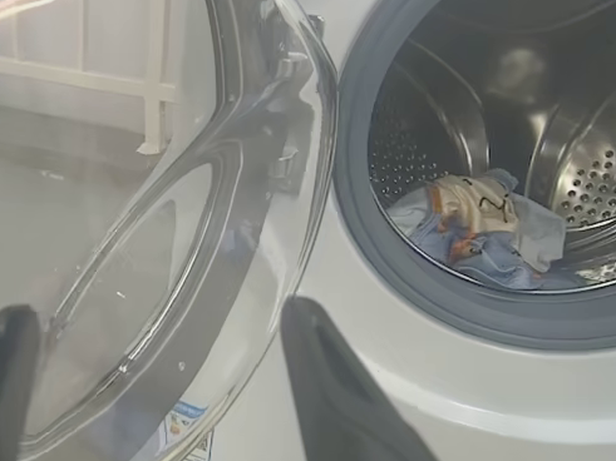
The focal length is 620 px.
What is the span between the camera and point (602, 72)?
72.4cm

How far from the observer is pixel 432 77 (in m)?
0.76

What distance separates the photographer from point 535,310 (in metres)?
0.54

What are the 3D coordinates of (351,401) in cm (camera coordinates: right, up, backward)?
(0.5, -2.0, -7.7)

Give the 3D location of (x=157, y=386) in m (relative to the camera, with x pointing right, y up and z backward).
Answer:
(-0.079, -0.084, -0.324)

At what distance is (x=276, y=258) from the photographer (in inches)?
13.71

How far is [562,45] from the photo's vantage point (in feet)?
2.36

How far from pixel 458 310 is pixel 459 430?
103mm

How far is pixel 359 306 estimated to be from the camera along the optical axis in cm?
54.8

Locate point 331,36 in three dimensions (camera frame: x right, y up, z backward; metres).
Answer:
(0.017, 0.141, -0.456)

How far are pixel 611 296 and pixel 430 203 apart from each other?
170 mm

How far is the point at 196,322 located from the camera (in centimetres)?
35.3

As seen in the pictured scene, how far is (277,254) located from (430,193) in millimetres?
322

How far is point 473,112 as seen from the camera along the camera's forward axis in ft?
2.52

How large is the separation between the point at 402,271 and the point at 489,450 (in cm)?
16.6

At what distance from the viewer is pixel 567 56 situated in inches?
28.49
